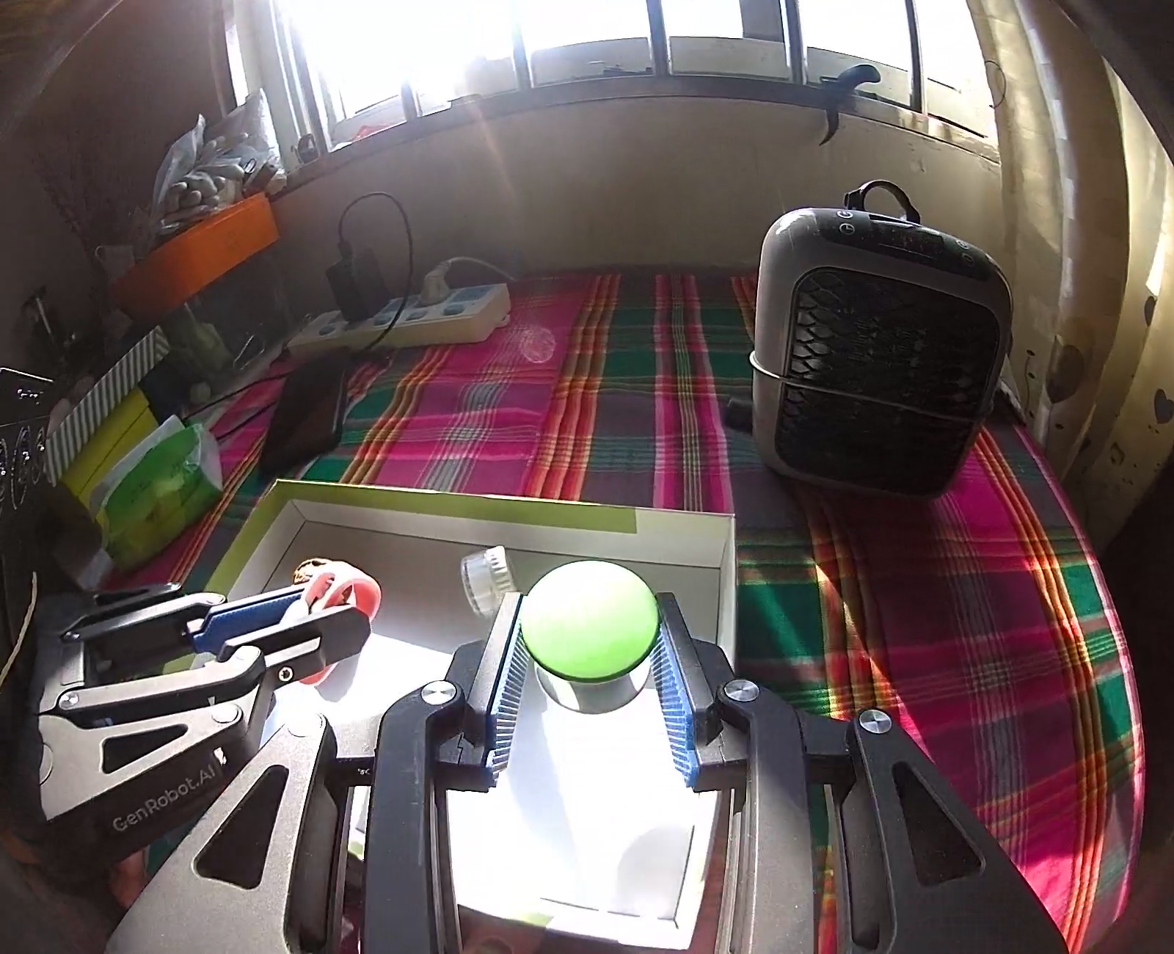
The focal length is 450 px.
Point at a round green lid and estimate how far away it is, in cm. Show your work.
Position in the image: (588, 621)
Edge pixels: (519, 621), (658, 621)
Apparent span = 658 − 519 = 139 px
Actual span ≈ 3.3 cm
Depth = focal length × actual span / apparent span = 450 × 3.3 / 139 = 10.7 cm
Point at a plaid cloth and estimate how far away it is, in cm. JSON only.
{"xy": [963, 614], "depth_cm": 14.6}
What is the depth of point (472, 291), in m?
0.392
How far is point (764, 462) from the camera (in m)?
0.219
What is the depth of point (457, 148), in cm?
37.2
